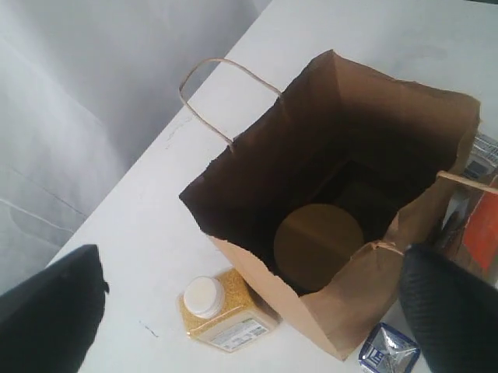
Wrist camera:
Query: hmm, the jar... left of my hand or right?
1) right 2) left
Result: 1)
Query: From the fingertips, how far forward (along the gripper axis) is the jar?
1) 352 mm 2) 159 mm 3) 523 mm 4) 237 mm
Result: 4)
